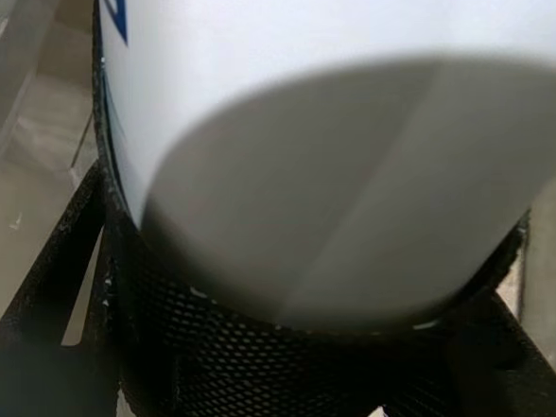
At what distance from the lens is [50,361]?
2.81 inches

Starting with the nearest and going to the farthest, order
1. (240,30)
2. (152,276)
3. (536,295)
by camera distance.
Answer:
1. (240,30)
2. (152,276)
3. (536,295)

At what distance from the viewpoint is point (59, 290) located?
81 mm

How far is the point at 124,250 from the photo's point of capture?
73mm

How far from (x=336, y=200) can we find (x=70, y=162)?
1.725 ft

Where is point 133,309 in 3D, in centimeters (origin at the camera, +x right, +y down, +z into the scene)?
(-1.9, 1.3, 7.8)

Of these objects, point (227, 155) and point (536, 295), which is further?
point (536, 295)

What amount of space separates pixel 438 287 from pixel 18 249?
1.608 ft

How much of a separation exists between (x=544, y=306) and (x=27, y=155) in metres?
0.46

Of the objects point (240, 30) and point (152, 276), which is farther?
point (152, 276)

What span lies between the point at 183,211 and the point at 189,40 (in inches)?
0.74

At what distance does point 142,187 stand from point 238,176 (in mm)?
13

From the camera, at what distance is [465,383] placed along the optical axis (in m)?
0.08

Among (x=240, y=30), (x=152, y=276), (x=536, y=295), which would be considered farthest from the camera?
(x=536, y=295)

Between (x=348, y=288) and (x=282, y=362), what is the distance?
13mm

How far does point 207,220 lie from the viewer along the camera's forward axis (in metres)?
0.06

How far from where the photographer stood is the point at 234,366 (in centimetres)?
7.4

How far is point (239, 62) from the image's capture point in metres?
0.05

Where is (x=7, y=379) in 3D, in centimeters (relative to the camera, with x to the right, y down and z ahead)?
(-3.2, 2.0, 6.8)

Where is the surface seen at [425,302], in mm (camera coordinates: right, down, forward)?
(16, 10, 71)

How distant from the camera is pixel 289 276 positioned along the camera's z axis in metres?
0.06

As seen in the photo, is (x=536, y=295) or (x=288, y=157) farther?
(x=536, y=295)

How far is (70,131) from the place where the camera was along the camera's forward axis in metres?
0.55
